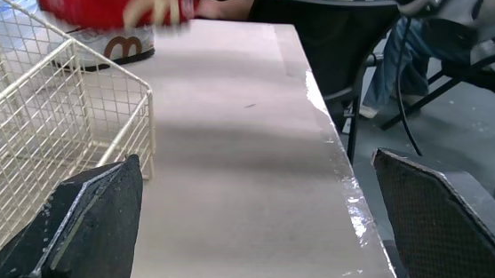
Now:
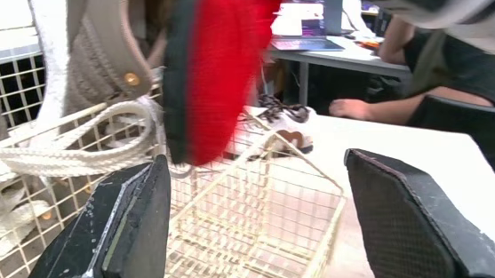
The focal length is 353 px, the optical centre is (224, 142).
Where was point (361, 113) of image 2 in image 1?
[213, 12]
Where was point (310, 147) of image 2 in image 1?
[151, 51]
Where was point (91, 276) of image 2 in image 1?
on the gripper
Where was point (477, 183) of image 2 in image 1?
[291, 69]
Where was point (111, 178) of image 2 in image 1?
on the gripper
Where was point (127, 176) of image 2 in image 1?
on the gripper
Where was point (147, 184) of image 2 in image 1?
on the gripper
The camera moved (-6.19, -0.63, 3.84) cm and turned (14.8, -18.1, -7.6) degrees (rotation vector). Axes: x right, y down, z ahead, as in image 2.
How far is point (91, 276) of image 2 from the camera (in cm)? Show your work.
Match in image 1: it moves with the camera, so can't triangulate
Estimated depth ≈ 5.6 cm
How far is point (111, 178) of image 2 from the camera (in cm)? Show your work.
Match in image 1: it moves with the camera, so can't triangulate
Estimated depth ≈ 7.7 cm
